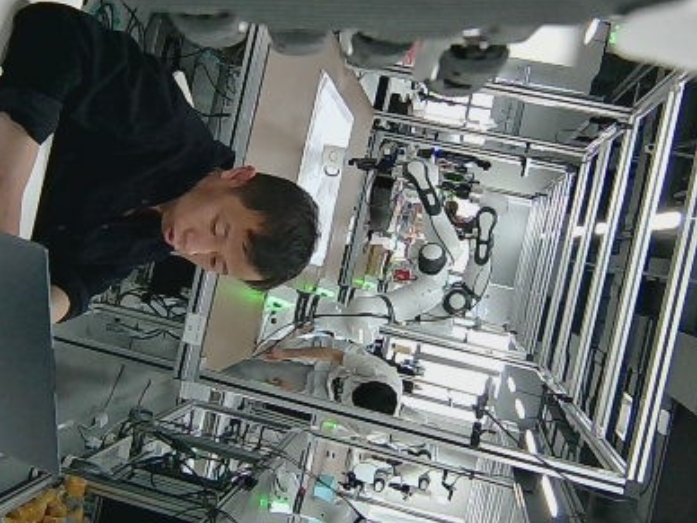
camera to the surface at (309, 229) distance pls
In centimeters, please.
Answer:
118.4 centimeters.
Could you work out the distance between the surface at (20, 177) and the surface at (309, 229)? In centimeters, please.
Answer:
39.9 centimeters.
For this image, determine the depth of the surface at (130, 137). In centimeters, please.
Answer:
118.8 centimeters.
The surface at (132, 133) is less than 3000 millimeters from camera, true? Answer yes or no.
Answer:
Yes.
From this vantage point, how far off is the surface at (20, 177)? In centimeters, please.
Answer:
99.1 centimeters.
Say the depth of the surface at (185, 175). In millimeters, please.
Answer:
1286 millimeters.
